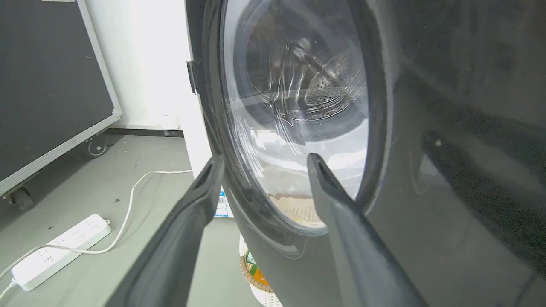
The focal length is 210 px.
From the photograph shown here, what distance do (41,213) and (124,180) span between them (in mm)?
290

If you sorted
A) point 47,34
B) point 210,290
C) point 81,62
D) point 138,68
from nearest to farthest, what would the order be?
point 210,290 < point 47,34 < point 81,62 < point 138,68

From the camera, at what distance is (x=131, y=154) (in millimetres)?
1047

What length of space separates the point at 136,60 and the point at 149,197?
2.141ft

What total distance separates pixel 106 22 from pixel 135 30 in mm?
134

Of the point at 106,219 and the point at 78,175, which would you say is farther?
the point at 78,175

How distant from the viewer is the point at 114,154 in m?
1.05

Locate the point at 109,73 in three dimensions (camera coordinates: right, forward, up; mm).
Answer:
(-795, 1007, 375)

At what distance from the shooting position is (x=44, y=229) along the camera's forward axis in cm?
66.6

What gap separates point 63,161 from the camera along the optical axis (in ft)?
3.31

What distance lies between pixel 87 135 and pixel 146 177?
1.101ft

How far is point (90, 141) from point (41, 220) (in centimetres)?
41.8

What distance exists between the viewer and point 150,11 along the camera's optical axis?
0.85m

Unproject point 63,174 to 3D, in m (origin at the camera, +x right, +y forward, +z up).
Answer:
(-0.948, 0.923, -0.118)

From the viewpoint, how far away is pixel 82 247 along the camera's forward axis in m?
0.60

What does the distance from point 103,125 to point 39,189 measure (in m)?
0.37

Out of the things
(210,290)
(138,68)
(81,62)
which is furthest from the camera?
(138,68)

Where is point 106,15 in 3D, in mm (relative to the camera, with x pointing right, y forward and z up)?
(-714, 869, 582)

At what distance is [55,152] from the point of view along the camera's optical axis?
772 mm

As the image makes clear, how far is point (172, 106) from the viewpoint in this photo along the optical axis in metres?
1.08

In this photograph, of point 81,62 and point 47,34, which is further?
point 81,62

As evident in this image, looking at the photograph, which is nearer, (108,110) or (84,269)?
(84,269)

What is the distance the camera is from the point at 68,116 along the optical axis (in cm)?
81.3
